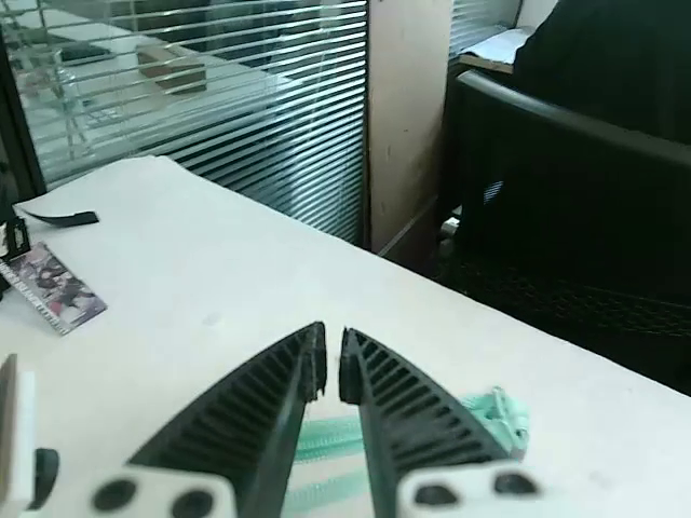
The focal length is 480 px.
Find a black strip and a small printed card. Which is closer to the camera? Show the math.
Black strip: pixel (65, 219), depth ~ 55.6 cm
Small printed card: pixel (54, 296), depth ~ 45.3 cm
Compare the depths: 45.3 < 55.6
Closer: small printed card
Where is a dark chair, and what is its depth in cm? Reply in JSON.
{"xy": [583, 217], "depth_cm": 60.8}
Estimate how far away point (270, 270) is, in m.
0.518
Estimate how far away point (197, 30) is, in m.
0.832
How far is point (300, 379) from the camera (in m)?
0.114
